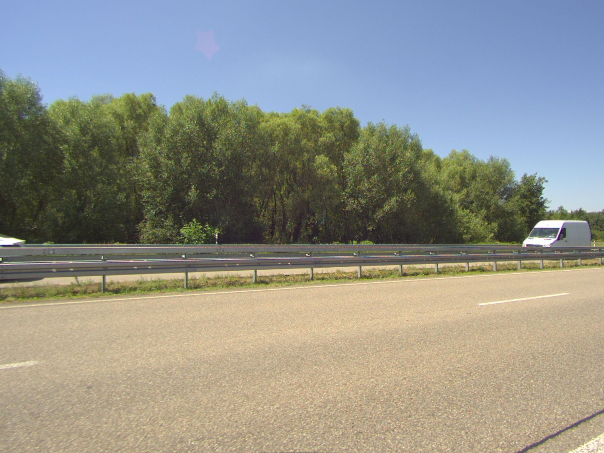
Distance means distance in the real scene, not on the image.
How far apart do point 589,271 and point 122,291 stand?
17027mm

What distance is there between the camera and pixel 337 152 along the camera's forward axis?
140 feet

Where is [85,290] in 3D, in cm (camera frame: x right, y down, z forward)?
(-504, 142, 857)

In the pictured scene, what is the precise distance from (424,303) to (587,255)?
2241cm

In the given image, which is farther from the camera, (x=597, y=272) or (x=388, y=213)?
(x=388, y=213)

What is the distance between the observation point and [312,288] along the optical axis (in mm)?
9494

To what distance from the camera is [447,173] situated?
52.6 meters

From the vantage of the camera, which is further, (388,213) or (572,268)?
(388,213)

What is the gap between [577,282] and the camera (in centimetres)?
1189

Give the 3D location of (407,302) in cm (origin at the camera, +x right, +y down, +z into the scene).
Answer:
(223, 153, 782)

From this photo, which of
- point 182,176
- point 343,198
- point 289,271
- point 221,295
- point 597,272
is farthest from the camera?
point 343,198

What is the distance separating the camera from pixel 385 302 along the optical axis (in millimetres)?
7732

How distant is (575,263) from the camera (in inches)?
756

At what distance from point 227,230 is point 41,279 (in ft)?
73.8

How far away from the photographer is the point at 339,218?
41.1m

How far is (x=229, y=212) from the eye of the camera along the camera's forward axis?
28.3 metres

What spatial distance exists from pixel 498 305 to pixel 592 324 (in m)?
1.68

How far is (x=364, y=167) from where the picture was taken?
35.4 metres

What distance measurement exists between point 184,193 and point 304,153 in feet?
46.5

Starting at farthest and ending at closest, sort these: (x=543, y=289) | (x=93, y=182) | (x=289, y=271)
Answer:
(x=93, y=182) → (x=289, y=271) → (x=543, y=289)

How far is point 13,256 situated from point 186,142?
2168cm

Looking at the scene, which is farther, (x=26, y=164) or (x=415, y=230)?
(x=415, y=230)

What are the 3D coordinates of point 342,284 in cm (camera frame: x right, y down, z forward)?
(111, 154, 1027)
